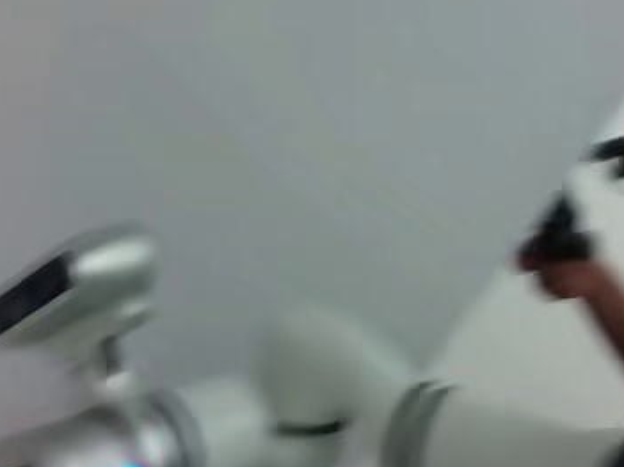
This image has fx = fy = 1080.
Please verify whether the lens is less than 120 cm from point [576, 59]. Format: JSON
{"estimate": true}
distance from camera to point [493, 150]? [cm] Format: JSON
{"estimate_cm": 69.6}
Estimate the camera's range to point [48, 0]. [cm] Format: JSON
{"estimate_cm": 62.4}
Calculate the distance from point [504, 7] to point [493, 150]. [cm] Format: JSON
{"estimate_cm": 8.9}
